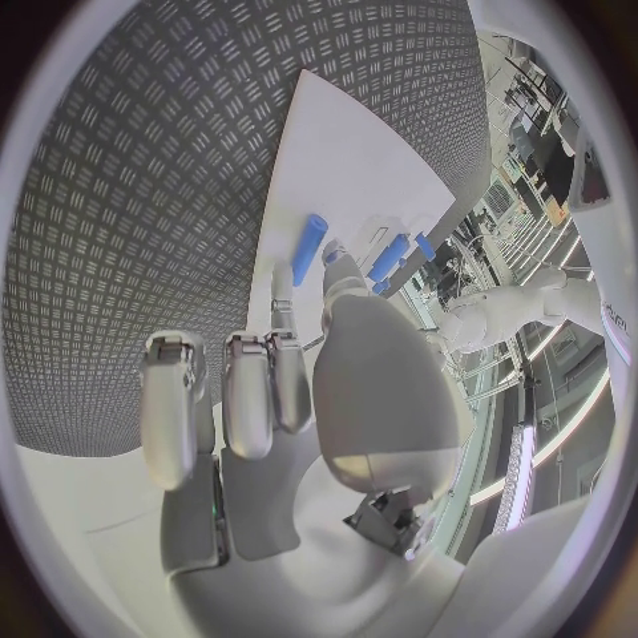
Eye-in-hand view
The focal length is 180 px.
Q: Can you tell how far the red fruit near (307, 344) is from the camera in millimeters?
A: No red fruit visible.
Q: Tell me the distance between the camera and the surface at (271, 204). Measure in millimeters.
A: 94
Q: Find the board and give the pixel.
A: (359, 173)
